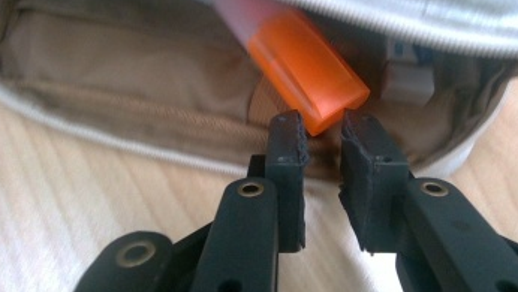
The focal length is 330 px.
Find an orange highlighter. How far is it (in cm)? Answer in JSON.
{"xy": [316, 83], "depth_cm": 9.6}
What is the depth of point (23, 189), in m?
0.120
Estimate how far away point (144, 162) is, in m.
0.125
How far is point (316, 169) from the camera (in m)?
0.114
